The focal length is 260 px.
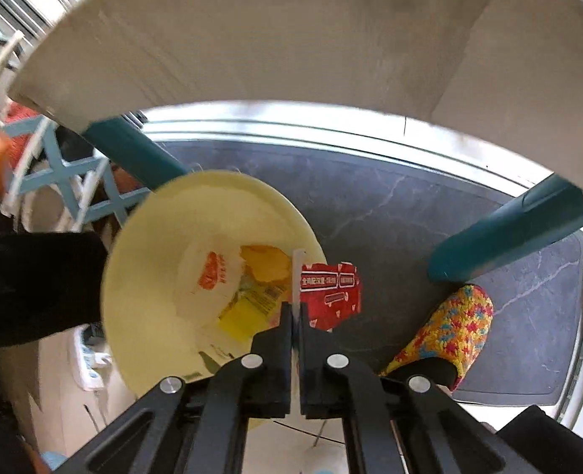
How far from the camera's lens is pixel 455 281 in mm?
384

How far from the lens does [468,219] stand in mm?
409

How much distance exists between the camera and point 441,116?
0.300 feet

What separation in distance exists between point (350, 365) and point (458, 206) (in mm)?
472

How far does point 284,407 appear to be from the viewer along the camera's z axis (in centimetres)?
6.2

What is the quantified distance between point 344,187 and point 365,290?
199 mm

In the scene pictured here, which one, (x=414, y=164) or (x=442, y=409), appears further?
(x=414, y=164)

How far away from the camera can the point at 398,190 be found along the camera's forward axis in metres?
0.461

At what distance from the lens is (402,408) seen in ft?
0.190

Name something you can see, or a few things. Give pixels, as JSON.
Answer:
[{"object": "pale floor strip", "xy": [337, 128]}]

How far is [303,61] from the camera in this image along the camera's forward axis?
0.287 feet

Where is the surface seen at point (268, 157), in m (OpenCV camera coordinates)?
(-0.050, -0.175, 0.548)

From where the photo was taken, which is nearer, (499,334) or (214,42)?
(214,42)

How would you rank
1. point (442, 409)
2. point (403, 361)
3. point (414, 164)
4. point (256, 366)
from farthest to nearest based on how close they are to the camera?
point (414, 164)
point (403, 361)
point (256, 366)
point (442, 409)

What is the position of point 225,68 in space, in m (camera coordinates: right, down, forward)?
(-0.031, -0.080, 0.101)

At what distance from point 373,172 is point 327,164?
0.309 ft

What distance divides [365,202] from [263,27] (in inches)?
16.80

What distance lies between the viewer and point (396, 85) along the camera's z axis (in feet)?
0.280
